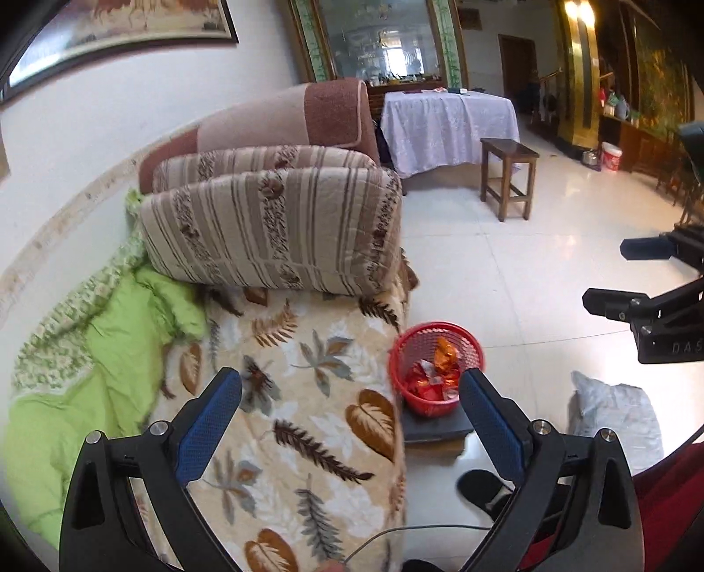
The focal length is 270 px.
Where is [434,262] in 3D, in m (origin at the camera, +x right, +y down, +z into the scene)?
(0.450, -0.166, 1.398)

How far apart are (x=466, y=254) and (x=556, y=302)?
567 millimetres

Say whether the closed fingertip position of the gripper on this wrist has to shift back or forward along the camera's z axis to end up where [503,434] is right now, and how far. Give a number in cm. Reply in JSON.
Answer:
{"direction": "back", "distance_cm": 5.7}

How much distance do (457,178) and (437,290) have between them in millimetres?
1397

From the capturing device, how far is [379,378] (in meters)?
0.563

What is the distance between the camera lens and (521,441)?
0.209 ft

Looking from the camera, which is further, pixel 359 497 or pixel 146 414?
pixel 146 414

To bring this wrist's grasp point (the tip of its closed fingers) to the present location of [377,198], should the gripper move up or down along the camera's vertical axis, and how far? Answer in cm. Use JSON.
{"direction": "up", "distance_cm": 23.3}

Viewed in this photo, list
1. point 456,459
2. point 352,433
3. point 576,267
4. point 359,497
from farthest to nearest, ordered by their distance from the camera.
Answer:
point 576,267, point 456,459, point 352,433, point 359,497

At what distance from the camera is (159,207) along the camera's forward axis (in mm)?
581

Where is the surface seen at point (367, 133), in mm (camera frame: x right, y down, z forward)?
(50, -476, 709)

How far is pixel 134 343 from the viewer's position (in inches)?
23.17

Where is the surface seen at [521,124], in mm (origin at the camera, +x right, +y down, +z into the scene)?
(3118, -3087, 3501)

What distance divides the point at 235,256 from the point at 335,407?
46.9cm

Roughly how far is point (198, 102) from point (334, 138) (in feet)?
3.973

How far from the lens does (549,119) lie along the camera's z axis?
3137 millimetres

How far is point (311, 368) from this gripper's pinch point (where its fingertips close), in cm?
50.3

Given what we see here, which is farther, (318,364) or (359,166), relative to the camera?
(359,166)

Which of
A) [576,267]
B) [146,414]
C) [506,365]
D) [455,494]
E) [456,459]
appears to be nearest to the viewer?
[146,414]

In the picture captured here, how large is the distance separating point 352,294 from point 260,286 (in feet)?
0.978

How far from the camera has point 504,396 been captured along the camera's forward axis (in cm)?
82.5

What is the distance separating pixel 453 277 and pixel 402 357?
2.652ft

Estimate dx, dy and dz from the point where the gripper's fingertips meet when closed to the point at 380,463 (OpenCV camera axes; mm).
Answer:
(57, 287, 305)

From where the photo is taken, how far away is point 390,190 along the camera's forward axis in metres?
0.537

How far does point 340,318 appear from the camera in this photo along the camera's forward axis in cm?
69.3

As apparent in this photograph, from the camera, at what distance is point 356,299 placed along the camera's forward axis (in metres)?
0.728

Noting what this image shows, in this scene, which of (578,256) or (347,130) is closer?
(347,130)
